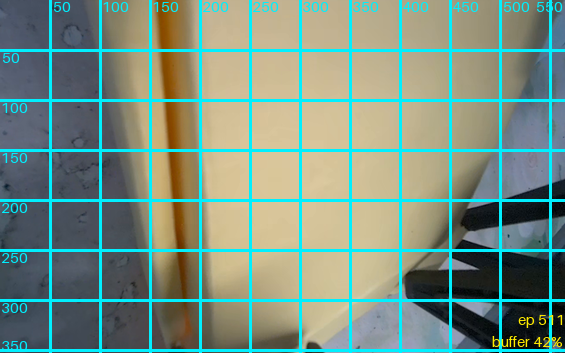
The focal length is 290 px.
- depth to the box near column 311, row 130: 0.061 m
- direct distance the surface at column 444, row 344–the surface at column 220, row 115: 0.292 m
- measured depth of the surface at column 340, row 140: 0.067 m
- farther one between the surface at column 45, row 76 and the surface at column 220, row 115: the surface at column 45, row 76
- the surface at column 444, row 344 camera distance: 0.260 m
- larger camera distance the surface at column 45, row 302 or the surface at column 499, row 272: the surface at column 499, row 272
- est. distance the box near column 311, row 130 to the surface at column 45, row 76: 0.100 m
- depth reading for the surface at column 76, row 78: 0.101 m
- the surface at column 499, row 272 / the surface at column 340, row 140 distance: 0.099 m
